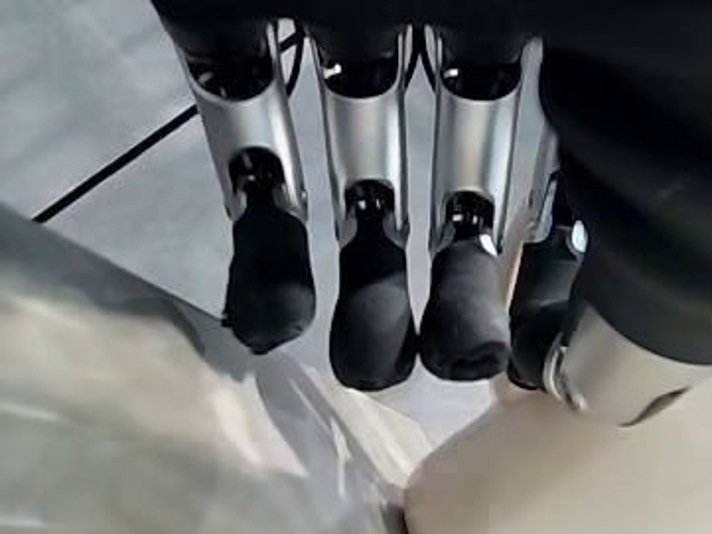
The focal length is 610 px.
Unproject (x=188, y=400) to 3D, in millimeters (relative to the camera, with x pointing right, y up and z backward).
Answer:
(-28, -23, -109)

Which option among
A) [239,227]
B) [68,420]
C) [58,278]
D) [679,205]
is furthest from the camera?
[239,227]

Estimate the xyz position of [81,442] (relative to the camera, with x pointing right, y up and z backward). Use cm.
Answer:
(-3.4, -2.2, -8.2)

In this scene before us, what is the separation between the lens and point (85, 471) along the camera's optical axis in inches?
3.11

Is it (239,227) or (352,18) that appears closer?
(352,18)

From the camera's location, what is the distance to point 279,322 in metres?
0.122

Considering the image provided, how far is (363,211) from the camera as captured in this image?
0.471ft

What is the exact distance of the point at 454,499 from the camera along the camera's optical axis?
147 mm

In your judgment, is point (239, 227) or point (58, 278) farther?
point (239, 227)

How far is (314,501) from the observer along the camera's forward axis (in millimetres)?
125

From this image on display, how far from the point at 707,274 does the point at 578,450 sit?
84mm

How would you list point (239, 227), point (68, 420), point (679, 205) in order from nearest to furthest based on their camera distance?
point (679, 205)
point (68, 420)
point (239, 227)

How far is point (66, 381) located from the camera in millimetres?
87

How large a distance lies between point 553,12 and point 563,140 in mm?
15

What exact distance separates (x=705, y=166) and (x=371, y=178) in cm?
9.5

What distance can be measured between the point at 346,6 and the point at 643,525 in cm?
12.0

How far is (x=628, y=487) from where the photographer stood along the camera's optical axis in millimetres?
131

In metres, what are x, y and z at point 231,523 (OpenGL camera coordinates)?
(-0.019, -0.040, -0.096)

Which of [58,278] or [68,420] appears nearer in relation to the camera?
[68,420]

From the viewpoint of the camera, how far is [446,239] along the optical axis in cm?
13.7

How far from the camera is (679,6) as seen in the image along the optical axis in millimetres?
51

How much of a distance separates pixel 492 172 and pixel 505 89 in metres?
0.020

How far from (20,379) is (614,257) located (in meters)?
0.074
